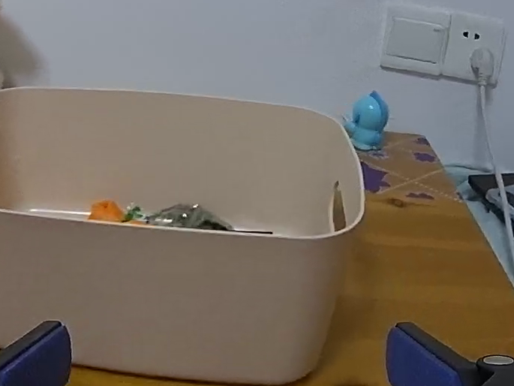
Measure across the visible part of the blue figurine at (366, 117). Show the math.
Real size ≈ 6.4 cm
Edges: (358, 100), (381, 146)
Size in pixels = √((381 - 358)² + (146 - 100)²) = 51 px
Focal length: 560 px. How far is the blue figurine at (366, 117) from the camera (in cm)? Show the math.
Depth = focal length · real size / size in pixels = 560 · 6.4 / 51 = 70.3 cm
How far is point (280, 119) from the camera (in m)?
0.440
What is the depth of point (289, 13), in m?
0.690
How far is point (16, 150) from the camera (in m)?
0.452
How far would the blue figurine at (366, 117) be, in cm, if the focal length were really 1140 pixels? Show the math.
Depth = focal length · real size / size in pixels = 1140 · 6.4 / 51 = 143.1 cm
